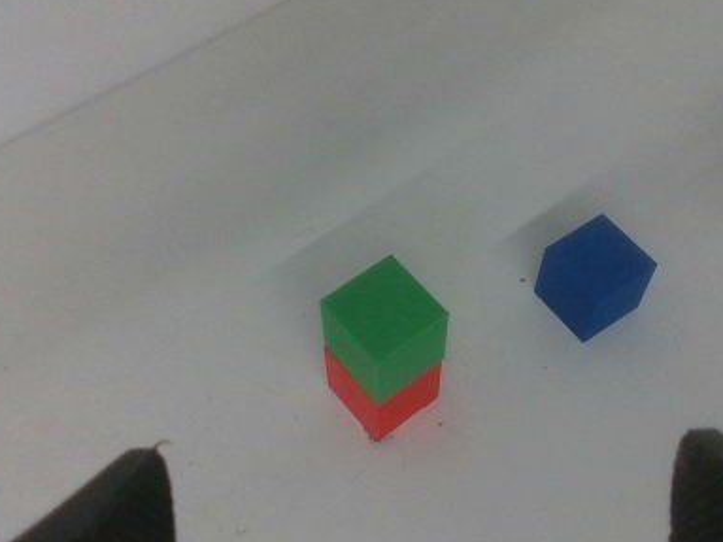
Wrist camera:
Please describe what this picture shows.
The picture shows a green cube stacked on a red cube, with a separate blue cube nearby on a pale surface and dark gripper fingers at the lower edges.
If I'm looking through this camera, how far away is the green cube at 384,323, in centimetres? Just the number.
45.3
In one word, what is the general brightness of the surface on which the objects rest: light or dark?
Light
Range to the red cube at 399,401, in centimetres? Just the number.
49.9
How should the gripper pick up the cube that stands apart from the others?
It should close gently on two opposite side faces and lift straight up.
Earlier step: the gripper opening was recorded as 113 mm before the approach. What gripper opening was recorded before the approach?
The recorded gripper opening was 113 mm.
